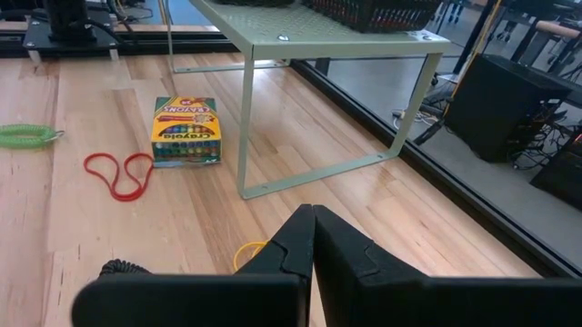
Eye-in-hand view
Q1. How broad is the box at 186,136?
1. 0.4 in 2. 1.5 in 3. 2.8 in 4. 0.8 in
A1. 3

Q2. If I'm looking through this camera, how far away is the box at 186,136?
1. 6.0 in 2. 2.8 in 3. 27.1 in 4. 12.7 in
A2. 4

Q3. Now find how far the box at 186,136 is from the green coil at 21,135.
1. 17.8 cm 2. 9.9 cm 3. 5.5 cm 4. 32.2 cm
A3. 1

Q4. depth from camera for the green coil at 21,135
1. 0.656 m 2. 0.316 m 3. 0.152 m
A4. 2

